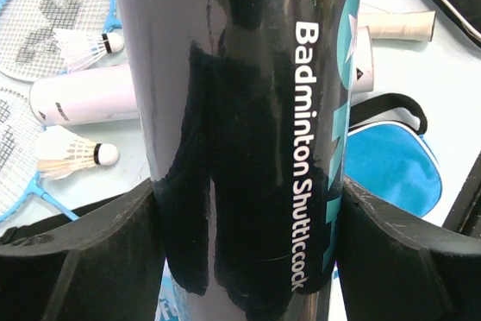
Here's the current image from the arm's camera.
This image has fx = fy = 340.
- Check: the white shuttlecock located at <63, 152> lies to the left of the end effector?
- Yes
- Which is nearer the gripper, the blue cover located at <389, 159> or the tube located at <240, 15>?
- The tube
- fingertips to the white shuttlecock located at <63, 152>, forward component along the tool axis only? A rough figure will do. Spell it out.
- Fifteen centimetres
